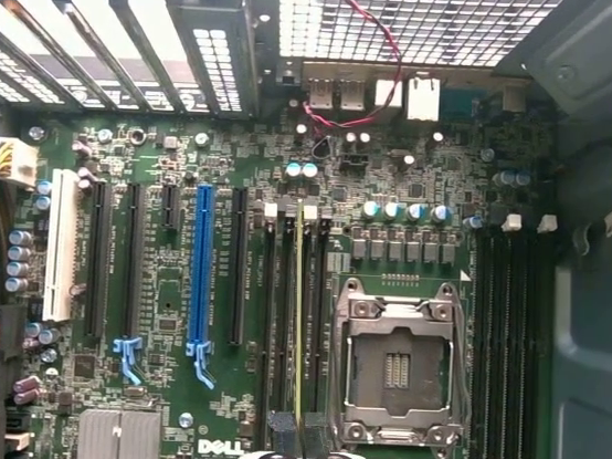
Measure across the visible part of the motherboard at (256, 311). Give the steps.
Physical span ≈ 30.2 cm
Edges: (29, 319), (542, 303)
Span in pixels = √((542 - 29)² + (319 - 303)²) = 513 px
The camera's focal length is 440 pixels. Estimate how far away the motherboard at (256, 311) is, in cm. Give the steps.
Distance = focal length × physical span / span in pixels = 440 × 30.2 / 513 = 25.9 cm
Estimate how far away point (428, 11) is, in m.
0.181
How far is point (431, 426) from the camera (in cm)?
24.9
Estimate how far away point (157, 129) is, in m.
0.263
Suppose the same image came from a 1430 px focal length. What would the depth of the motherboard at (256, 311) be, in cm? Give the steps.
Distance = focal length × physical span / span in pixels = 1430 × 30.2 / 513 = 84.2 cm
